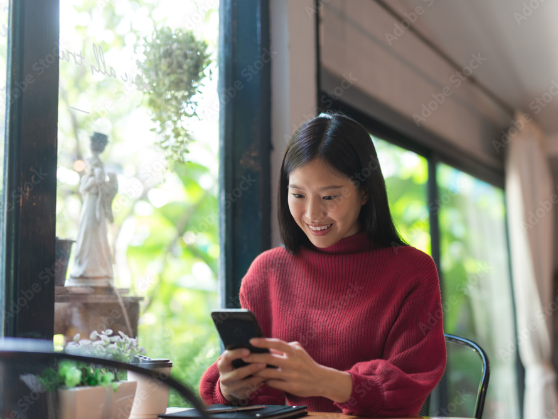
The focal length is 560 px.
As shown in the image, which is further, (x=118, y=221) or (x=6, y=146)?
(x=118, y=221)

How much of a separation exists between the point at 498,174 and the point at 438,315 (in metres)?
4.34

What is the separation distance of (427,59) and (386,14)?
0.60m

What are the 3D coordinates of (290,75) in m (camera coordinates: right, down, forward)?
(0.04, -0.49, 2.06)

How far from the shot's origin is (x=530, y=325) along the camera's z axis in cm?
470

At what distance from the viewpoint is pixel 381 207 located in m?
1.38

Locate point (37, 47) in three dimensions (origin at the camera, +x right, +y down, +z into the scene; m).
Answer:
(-0.56, -0.37, 1.29)

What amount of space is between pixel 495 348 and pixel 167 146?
4.06 m

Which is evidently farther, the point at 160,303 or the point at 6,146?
the point at 160,303

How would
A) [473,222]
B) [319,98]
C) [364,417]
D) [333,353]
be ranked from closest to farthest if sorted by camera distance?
[364,417], [333,353], [319,98], [473,222]

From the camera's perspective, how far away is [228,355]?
106cm

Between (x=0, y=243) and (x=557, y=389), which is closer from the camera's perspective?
(x=0, y=243)

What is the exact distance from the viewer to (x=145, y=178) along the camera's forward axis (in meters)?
1.66

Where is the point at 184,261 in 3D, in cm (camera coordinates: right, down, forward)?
(-31, 17, 187)

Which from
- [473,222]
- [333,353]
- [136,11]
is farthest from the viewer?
[473,222]

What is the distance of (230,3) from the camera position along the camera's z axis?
2.10 meters

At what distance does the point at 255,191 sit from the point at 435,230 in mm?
2299

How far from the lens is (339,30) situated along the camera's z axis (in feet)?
8.61

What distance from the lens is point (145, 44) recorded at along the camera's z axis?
1.66 metres

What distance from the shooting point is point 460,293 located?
14.4 ft

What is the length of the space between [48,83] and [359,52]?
182 cm

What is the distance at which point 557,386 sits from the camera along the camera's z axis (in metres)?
5.48

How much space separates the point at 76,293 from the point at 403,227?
2749 mm
